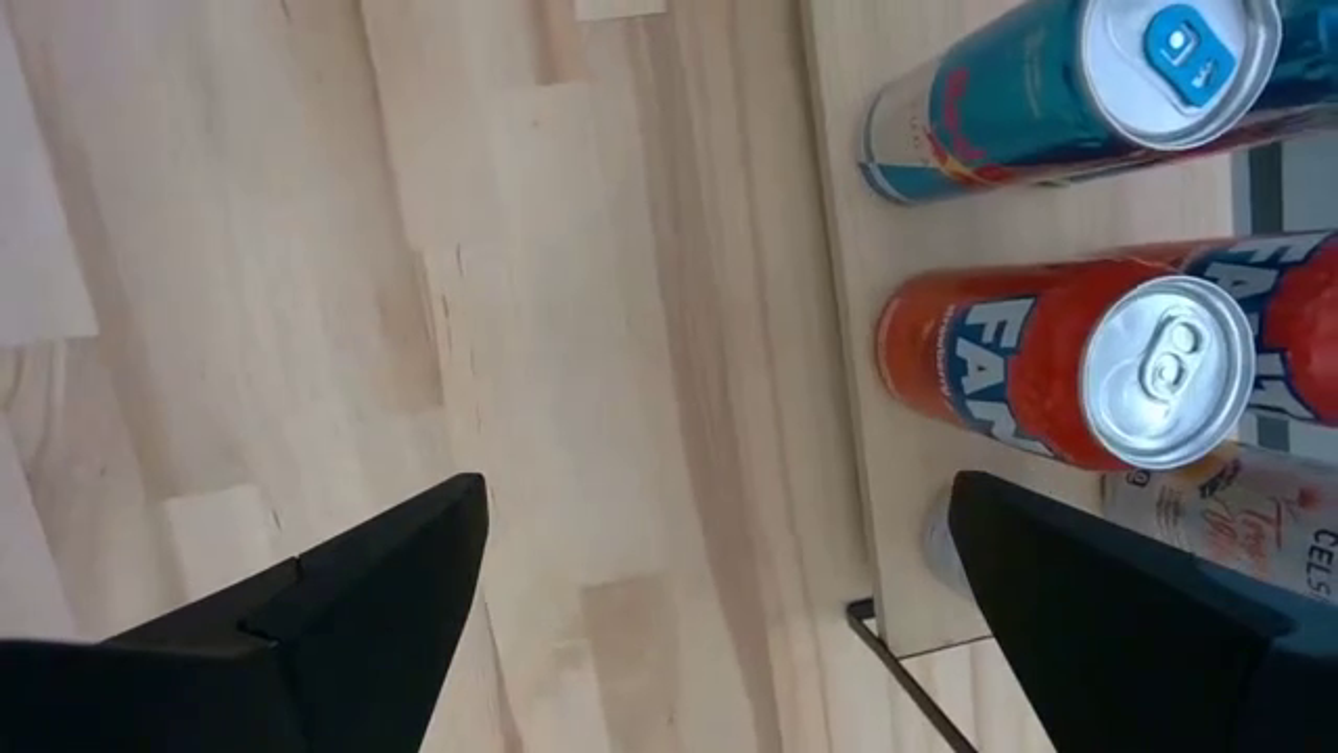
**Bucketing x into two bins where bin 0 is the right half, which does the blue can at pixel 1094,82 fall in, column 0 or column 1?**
column 0

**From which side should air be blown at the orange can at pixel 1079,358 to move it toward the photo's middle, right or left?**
right

